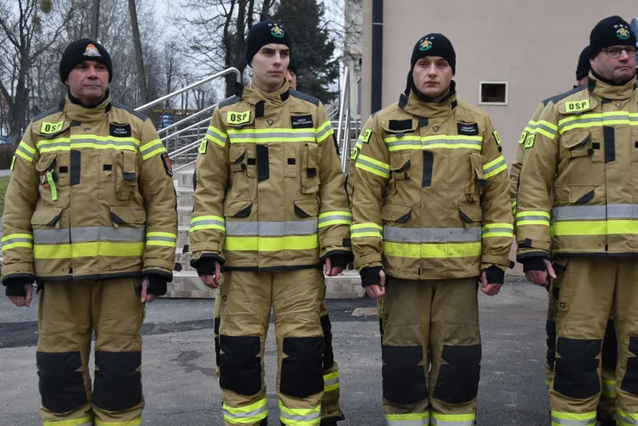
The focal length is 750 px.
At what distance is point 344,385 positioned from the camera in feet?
17.1

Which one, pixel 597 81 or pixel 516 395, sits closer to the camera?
pixel 597 81

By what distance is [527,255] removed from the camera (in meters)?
3.53

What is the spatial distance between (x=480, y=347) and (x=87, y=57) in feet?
7.76

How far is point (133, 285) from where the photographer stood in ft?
12.3

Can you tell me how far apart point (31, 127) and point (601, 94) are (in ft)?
9.17

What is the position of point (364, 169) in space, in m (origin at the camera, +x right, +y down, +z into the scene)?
(0.22, -0.21, 3.67)

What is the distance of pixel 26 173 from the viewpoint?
3.73 m

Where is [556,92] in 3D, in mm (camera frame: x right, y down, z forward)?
(2807, -1423, 8755)

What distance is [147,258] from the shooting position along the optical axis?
3719mm

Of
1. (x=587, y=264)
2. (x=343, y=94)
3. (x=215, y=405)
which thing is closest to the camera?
(x=587, y=264)

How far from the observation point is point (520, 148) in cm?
434

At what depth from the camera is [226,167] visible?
12.4ft

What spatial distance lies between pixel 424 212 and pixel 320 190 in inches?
22.1

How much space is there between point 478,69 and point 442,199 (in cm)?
561

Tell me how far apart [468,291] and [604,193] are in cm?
81

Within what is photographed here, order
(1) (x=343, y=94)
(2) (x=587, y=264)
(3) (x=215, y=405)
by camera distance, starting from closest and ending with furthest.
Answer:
1. (2) (x=587, y=264)
2. (3) (x=215, y=405)
3. (1) (x=343, y=94)

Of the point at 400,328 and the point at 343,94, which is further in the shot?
the point at 343,94

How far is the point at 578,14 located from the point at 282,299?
658cm

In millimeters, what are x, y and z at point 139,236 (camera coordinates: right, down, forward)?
(-882, 116, 3775)

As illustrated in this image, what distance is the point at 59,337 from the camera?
3705 millimetres

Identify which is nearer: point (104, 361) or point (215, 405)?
point (104, 361)

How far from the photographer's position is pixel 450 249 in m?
3.57
